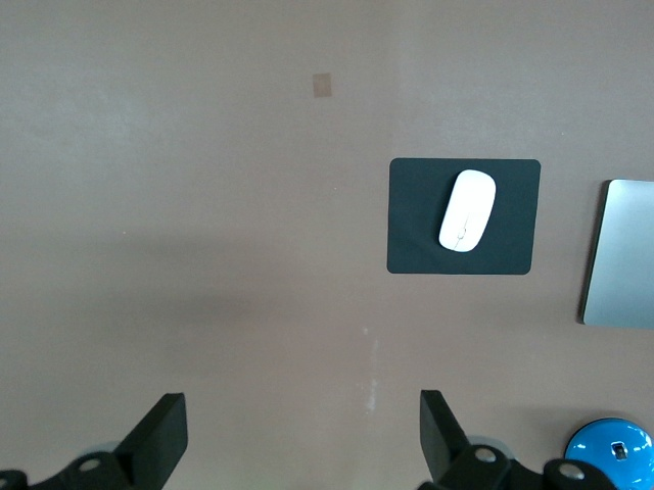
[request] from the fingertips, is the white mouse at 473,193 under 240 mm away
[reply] No
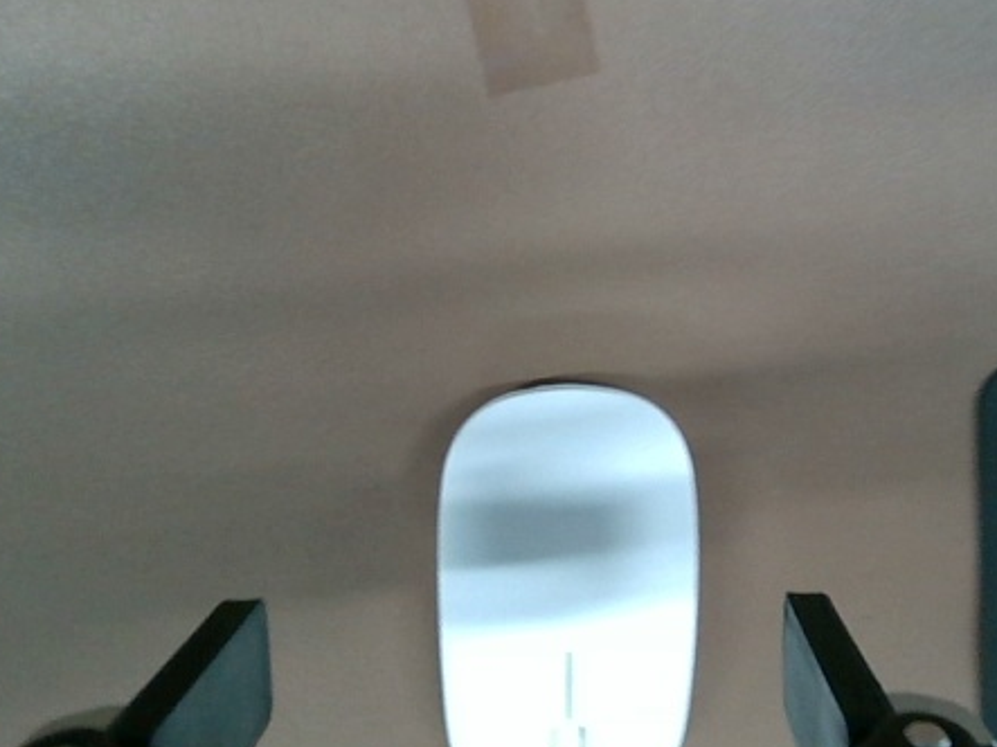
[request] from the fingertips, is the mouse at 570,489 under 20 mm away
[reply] No
